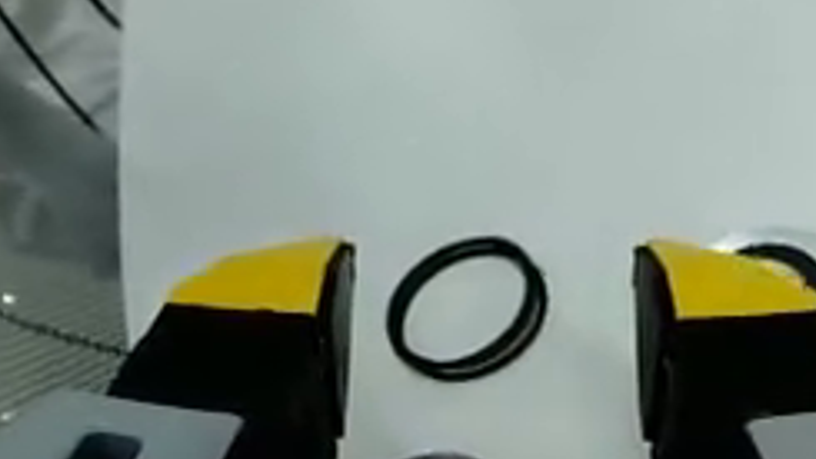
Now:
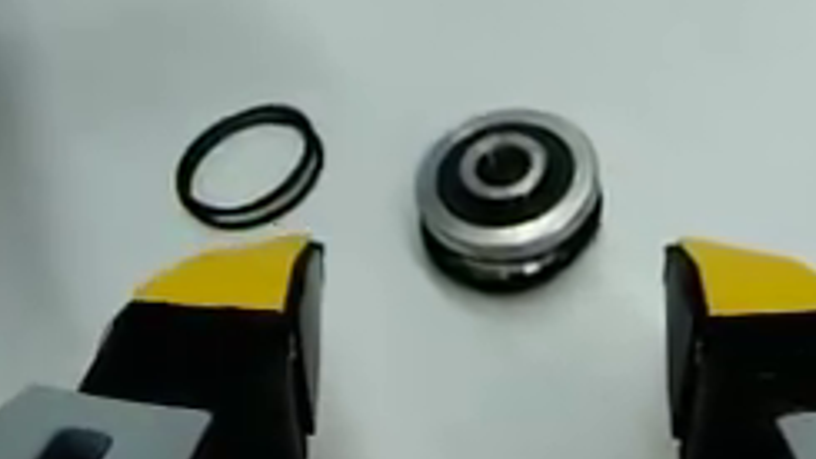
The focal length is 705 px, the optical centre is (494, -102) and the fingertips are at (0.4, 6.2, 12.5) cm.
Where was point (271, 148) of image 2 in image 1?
[489, 287]
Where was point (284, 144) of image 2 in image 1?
[503, 282]
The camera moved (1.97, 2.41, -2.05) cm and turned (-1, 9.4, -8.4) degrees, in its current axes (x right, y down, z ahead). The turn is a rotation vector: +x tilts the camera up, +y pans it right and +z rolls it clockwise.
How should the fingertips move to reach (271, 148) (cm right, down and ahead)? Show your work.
Match in image 1: (489, 287)
Lens distortion: too large to triangulate
Depth: about 19.2 cm
Right of the camera: about -6.6 cm
Down from the camera: about 7.4 cm
Offset = (right, down, depth) - fingertips = (-6.6, 7.4, 19.2) - (0.4, 6.2, 12.5) = (-7.0, 1.2, 6.7) cm
Between the fingers? no
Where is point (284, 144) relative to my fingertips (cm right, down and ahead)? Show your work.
Match in image 1: (503, 282)
Lens distortion: too large to triangulate
Depth: about 19.3 cm
Right of the camera: about -6.2 cm
Down from the camera: about 7.3 cm
Offset = (right, down, depth) - fingertips = (-6.2, 7.3, 19.3) - (0.4, 6.2, 12.5) = (-6.6, 1.1, 6.8) cm
Between the fingers? no
